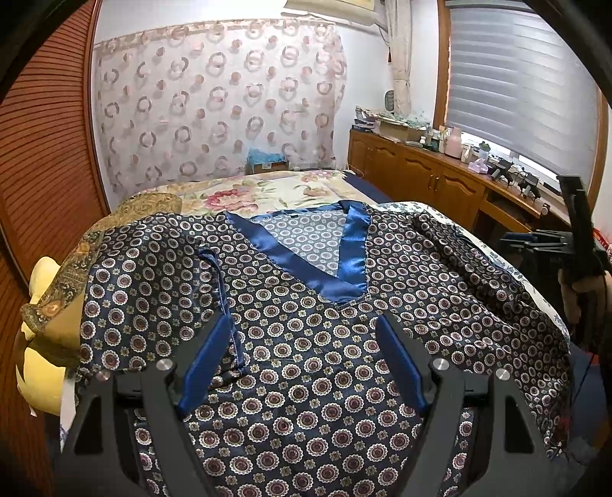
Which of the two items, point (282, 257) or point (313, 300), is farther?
point (282, 257)

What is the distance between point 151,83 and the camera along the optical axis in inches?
47.34

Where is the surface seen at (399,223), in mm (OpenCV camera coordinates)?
(163, -52, 375)

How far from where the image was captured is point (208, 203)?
108.2 cm

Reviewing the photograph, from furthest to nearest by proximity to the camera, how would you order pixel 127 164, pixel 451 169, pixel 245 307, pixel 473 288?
1. pixel 127 164
2. pixel 451 169
3. pixel 473 288
4. pixel 245 307

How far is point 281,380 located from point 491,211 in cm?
144.0

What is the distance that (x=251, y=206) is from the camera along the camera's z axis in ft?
3.50

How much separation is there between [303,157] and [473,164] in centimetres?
149.8

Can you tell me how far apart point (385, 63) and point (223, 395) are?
9.149ft

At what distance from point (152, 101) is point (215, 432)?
2.14 m

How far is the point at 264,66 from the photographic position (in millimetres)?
1494

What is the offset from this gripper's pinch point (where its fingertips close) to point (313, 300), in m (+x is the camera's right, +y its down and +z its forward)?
(0.011, 0.014, 0.116)

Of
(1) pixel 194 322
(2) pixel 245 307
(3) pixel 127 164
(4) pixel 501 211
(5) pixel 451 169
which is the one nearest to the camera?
(1) pixel 194 322

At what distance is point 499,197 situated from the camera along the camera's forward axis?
3.294 ft

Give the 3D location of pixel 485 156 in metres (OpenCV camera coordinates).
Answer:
(1.277, -0.689, 1.174)

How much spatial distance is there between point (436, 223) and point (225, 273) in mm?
362

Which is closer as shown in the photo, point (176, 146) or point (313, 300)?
point (313, 300)

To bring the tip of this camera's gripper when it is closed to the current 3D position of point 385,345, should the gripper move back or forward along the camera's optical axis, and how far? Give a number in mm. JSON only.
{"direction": "back", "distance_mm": 38}

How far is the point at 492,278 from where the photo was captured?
0.25 meters

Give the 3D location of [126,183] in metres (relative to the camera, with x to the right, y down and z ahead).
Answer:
(-1.575, -0.629, 1.577)

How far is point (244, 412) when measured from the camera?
5.64 inches

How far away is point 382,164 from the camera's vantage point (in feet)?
5.99

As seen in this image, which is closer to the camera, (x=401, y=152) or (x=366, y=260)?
(x=366, y=260)

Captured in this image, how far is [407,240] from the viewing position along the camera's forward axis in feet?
1.13

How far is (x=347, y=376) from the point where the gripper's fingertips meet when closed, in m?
0.09

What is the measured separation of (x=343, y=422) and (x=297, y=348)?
78 millimetres

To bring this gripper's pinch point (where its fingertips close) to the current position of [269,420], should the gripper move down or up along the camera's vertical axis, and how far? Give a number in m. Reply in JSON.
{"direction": "down", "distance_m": 0.087}
